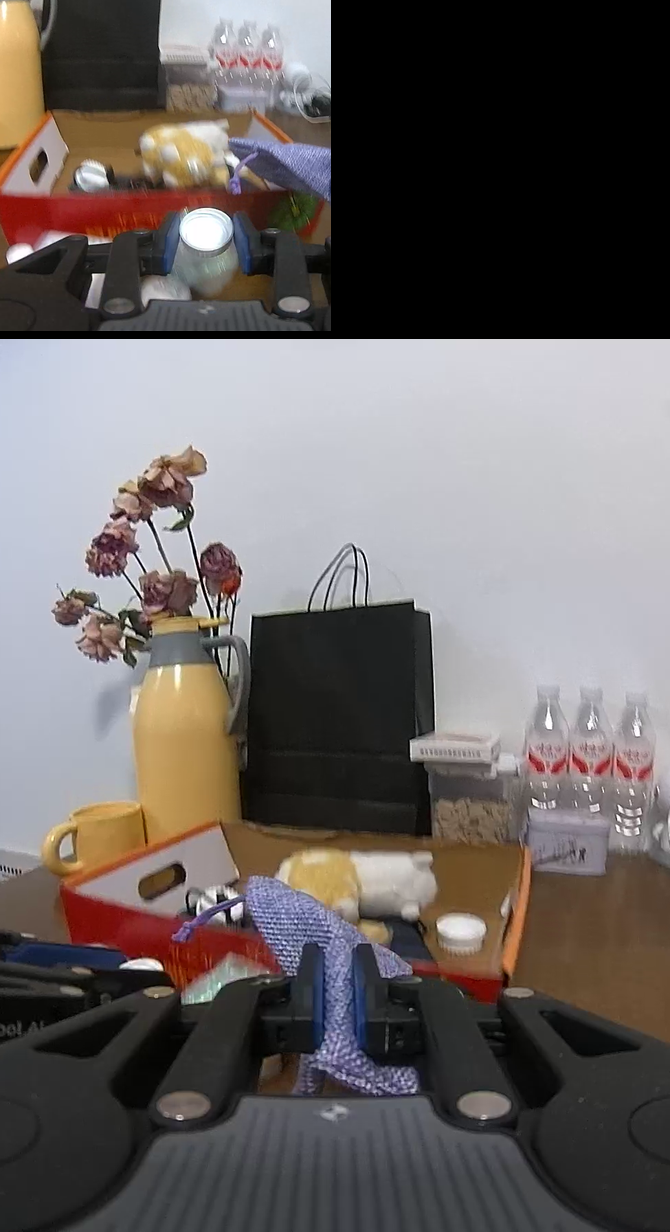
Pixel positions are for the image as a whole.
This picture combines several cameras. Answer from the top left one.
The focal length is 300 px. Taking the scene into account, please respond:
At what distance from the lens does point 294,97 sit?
714 mm

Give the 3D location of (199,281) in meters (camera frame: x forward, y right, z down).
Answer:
(0.222, 0.024, 0.092)

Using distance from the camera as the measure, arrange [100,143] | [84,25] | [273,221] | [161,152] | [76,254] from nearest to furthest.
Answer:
1. [76,254]
2. [273,221]
3. [161,152]
4. [100,143]
5. [84,25]

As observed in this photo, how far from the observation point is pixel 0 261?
25.4cm

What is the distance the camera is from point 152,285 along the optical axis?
0.232m

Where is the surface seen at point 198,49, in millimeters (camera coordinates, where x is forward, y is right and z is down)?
(683, 75, -281)

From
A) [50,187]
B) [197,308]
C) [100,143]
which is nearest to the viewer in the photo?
[197,308]

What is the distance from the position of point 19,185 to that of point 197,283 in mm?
203

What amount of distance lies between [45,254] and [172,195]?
0.162m

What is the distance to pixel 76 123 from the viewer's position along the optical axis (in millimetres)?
442

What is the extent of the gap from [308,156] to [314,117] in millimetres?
617

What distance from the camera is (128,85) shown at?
1.968 ft

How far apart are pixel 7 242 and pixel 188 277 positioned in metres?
0.194

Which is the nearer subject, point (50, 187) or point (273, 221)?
point (273, 221)

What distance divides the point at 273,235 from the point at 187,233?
0.140 ft

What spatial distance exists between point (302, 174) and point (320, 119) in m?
0.604

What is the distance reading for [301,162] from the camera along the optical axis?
169mm

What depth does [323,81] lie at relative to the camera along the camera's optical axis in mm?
731

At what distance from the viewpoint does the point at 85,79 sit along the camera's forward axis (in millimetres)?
590

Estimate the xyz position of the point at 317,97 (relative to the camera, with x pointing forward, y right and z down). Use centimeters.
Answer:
(71.5, 40.8, -18.0)

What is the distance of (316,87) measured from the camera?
2.392 feet

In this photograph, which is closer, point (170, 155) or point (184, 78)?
point (170, 155)

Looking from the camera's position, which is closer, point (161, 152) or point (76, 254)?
point (76, 254)
